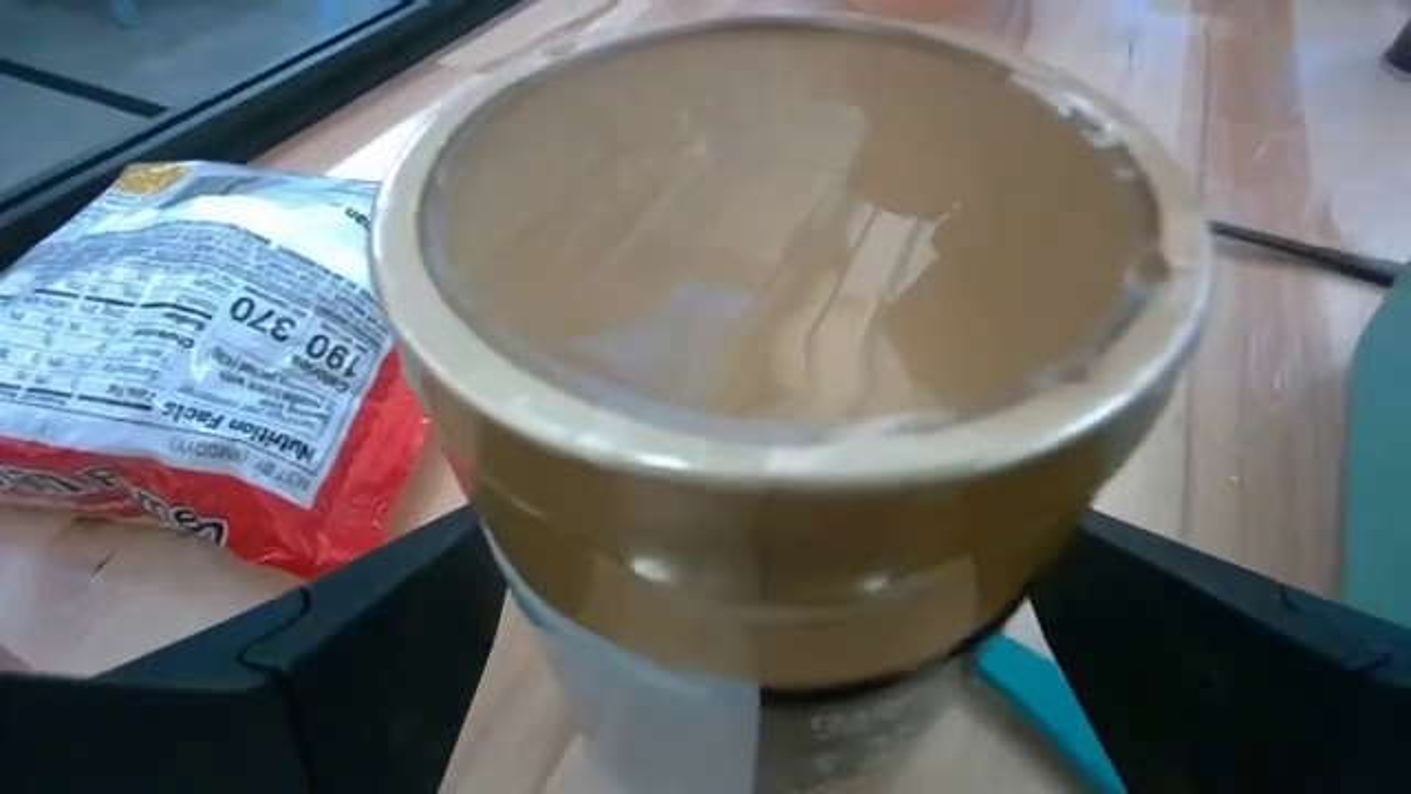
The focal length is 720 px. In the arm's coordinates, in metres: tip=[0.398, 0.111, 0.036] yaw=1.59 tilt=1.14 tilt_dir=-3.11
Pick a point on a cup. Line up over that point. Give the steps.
Cup: pixel (794, 376)
Going straight down, the gripper lands at: (768, 658)
Error right in the picture ≈ 0.003 m
Error up in the picture ≈ 0.011 m
Picture right, in the arm's axes = (cos(yaw), sin(yaw)) = (cos(1.59), sin(1.59)) = (-0.019, 1.000)
Picture up, in the arm's axes = (-sin(yaw), cos(yaw)) = (-1.000, -0.019)
Move = error right · picture right + error up · picture up = 0.003 · (-0.019, 1.000) + 0.011 · (-1.000, -0.019) = (-0.011, 0.003) m
New position = tip + move = (0.398, 0.111) + (-0.011, 0.003) = (0.387, 0.114) m
Distance to move = √((-0.011)² + 0.003²) = 0.011 m
Lined up already (within 0.02 m)? 0.011 < 0.02, so yes
